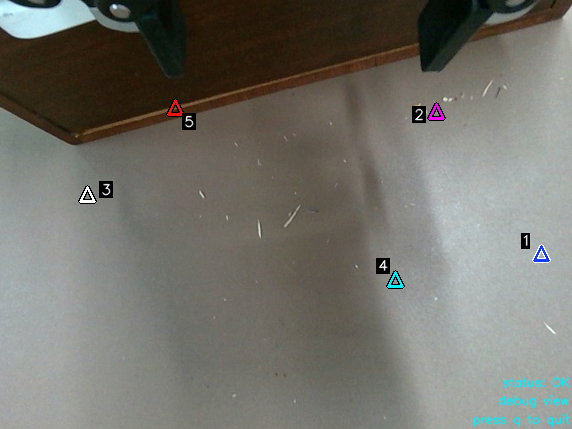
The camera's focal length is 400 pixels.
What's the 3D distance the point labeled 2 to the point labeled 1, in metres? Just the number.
0.102
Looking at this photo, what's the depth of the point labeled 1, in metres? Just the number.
0.218
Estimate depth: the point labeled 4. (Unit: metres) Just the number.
0.232
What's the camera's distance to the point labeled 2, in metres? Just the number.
0.249
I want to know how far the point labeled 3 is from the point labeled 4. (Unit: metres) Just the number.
0.225
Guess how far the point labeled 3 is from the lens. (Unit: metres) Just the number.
0.289
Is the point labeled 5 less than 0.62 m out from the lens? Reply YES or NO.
YES
